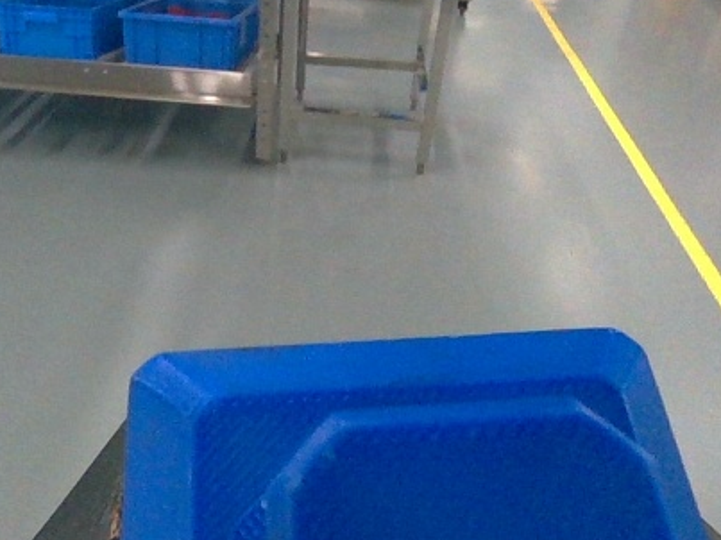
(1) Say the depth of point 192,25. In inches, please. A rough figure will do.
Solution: Roughly 80 inches.
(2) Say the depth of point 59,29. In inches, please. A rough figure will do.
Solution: Roughly 81 inches.
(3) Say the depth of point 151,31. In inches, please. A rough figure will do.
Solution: Roughly 80 inches.
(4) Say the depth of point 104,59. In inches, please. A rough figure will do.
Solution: Roughly 82 inches.
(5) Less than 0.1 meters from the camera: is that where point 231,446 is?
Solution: yes
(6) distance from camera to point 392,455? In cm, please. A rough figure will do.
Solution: Roughly 6 centimeters.
